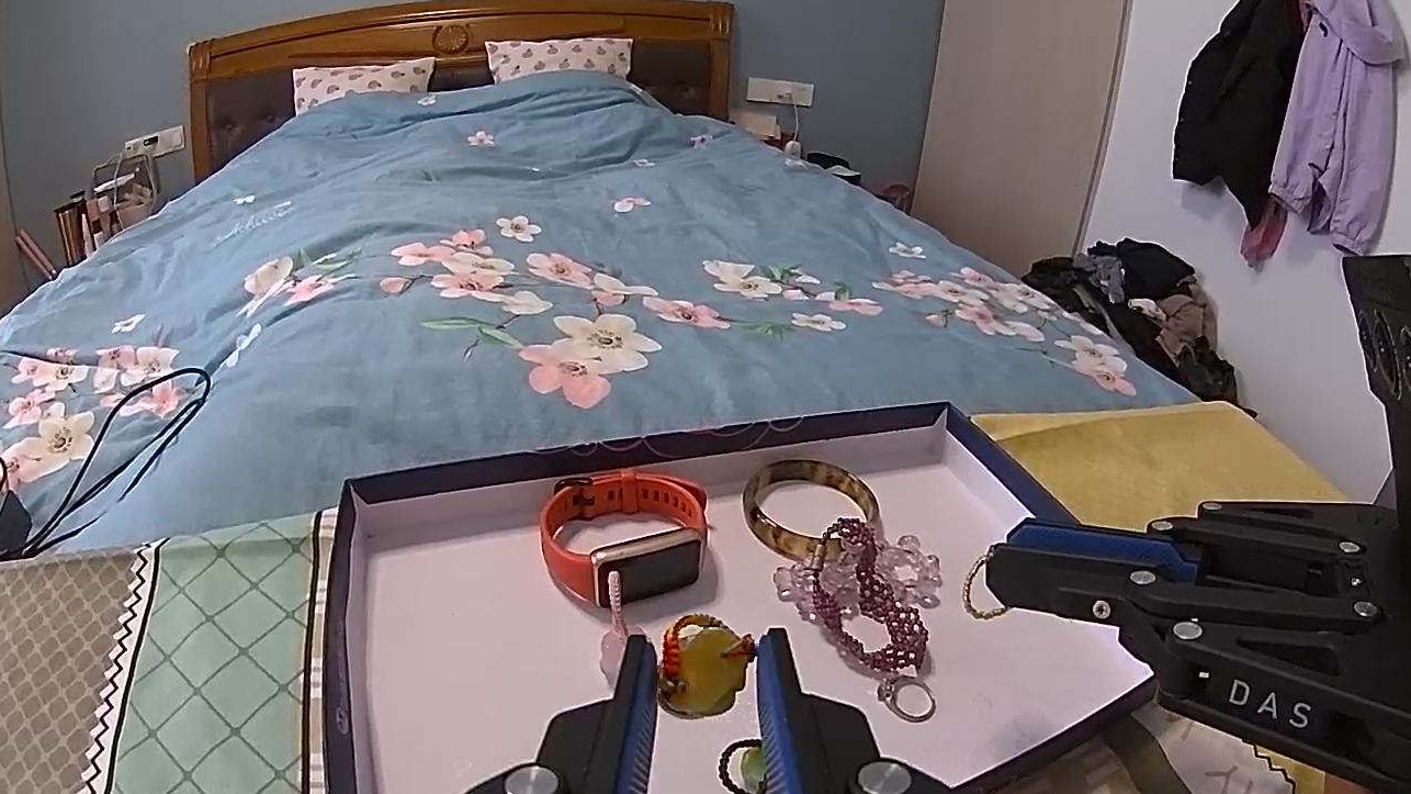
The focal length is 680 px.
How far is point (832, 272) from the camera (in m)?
0.899
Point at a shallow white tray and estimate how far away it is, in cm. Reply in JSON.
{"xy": [433, 641], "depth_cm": 22.7}
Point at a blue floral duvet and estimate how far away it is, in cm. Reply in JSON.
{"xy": [498, 279], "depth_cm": 62.7}
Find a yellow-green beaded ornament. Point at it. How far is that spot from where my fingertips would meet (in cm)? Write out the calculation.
Where the fingertips would meet: pixel (701, 656), depth: about 13.1 cm
Yellow-green beaded ornament: pixel (706, 673), depth: about 12.5 cm
Forward = object depth - fingertip depth = 12.5 - 13.1 = -0.6 cm
Right of the fingertips: about 0.1 cm
Down from the fingertips: about 0.2 cm
Straight-line distance = sqrt(forward^2 + right^2 + down^2) = sqrt((-0.6)^2 + 0.1^2 + 0.2^2) = 0.6 cm
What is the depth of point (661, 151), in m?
1.545
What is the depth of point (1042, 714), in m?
0.222
